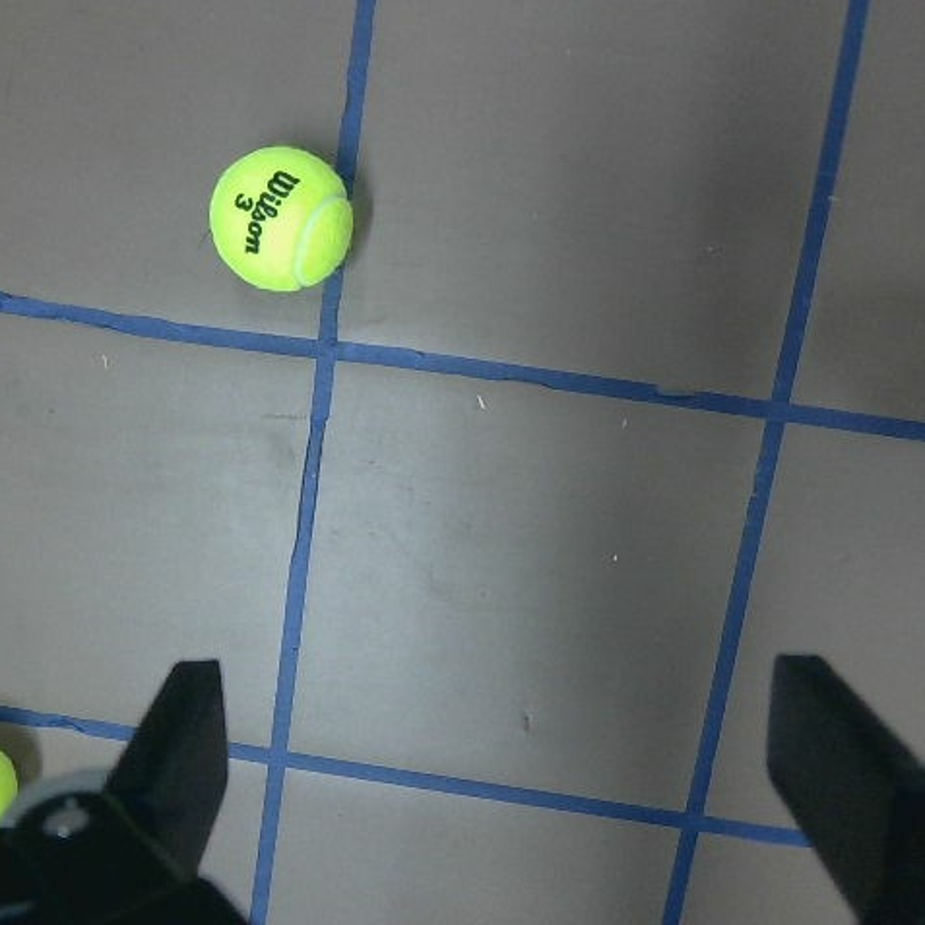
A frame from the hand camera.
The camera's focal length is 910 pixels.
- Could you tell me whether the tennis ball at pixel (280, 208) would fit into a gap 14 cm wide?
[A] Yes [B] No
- A
